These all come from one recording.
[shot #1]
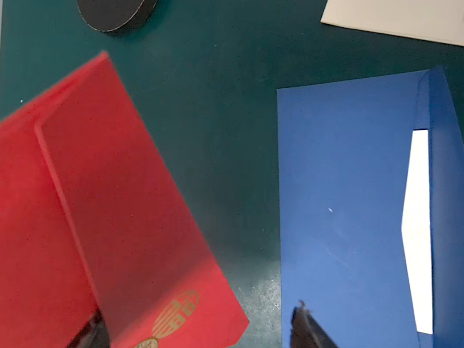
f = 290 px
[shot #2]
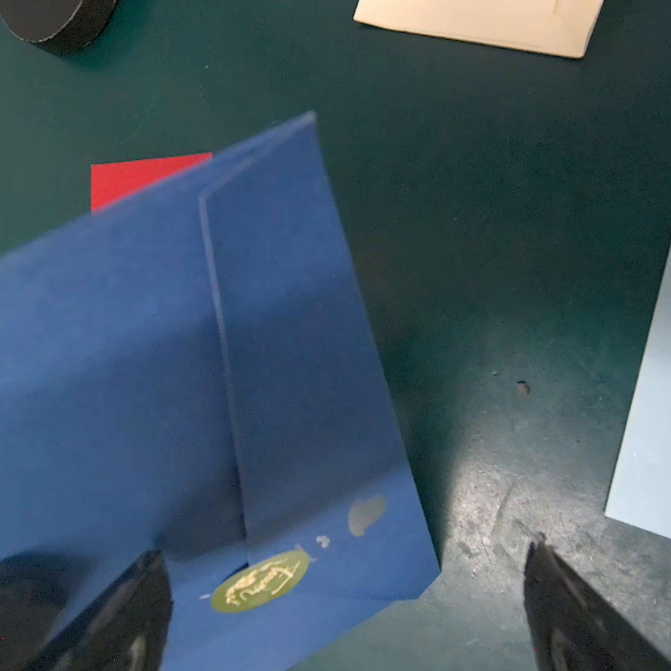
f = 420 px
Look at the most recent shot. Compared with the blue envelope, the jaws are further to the right in the image.
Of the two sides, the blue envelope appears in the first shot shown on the right.
